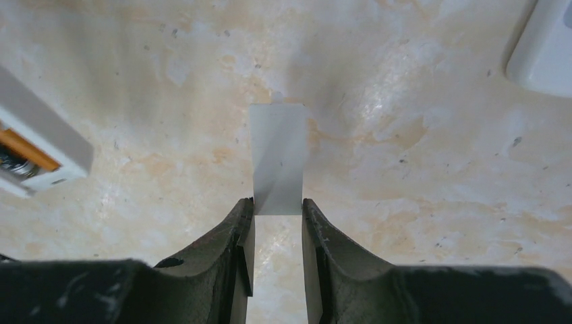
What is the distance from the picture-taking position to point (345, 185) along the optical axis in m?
0.185

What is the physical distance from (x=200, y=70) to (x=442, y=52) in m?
0.125

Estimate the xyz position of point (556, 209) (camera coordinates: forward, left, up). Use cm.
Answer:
(17.6, -16.5, -2.8)

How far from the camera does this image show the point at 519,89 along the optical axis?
0.476ft

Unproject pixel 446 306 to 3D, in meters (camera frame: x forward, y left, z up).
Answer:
(0.031, -0.017, -0.015)

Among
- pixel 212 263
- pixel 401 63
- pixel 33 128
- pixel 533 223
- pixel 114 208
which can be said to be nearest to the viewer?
pixel 212 263

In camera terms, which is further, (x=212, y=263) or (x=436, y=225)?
(x=436, y=225)

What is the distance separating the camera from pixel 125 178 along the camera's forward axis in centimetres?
20.5

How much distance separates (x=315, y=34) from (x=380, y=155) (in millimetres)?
77

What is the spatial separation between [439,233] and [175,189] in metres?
0.184

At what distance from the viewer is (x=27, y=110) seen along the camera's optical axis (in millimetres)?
114

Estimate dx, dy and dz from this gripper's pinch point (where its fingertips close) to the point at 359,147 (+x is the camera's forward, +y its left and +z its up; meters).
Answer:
(0.023, -0.047, 0.030)

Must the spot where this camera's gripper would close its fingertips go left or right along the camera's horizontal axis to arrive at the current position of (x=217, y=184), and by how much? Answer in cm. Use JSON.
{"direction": "left", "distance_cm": 4.2}

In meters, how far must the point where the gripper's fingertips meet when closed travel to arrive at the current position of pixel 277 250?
0.085

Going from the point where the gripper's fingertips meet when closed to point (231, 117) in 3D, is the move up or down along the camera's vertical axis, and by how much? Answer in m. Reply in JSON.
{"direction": "up", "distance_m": 0.048}

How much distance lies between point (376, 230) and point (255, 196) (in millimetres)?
101

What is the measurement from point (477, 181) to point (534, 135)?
37 mm

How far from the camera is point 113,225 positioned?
23.0cm

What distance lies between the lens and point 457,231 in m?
0.192

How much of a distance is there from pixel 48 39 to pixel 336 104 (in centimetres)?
16.5

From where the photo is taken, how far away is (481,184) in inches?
6.83

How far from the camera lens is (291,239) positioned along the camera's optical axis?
0.214 metres

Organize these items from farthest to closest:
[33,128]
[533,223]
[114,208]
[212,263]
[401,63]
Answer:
[114,208], [533,223], [401,63], [33,128], [212,263]

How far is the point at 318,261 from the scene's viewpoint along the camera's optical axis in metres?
0.078

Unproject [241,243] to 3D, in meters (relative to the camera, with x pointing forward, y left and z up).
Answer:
(0.089, 0.014, -0.024)

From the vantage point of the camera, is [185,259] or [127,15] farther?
[127,15]

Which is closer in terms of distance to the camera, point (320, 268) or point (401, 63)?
point (320, 268)
